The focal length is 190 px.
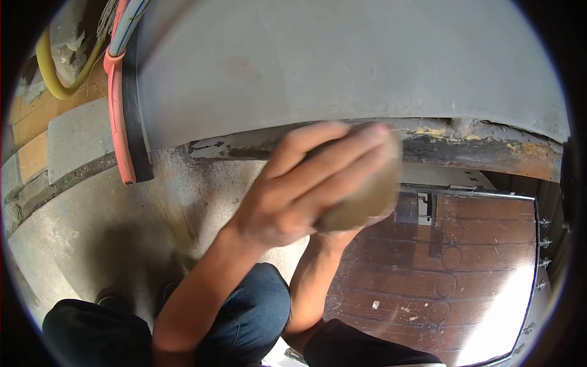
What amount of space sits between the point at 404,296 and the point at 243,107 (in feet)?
2.533

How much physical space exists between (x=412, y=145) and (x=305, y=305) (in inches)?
9.85

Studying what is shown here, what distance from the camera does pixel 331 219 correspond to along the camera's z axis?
133mm

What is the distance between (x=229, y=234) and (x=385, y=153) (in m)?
0.162

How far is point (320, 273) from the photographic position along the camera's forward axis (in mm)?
222

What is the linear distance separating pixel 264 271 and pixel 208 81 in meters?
0.262

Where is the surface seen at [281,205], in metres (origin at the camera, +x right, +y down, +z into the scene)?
(-0.005, 0.014, 0.130)

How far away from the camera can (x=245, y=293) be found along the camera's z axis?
228mm

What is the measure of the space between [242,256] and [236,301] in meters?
0.113

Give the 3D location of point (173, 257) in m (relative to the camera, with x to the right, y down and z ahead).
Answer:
(-0.335, 0.212, 0.442)

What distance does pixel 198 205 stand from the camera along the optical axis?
30.8cm

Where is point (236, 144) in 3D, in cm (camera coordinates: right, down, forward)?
(-6.1, -4.7, 20.8)

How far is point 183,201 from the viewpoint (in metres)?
0.283

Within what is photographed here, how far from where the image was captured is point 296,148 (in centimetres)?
12.2

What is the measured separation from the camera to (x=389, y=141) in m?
0.120

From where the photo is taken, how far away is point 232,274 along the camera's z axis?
176mm

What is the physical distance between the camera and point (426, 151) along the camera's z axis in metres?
0.110
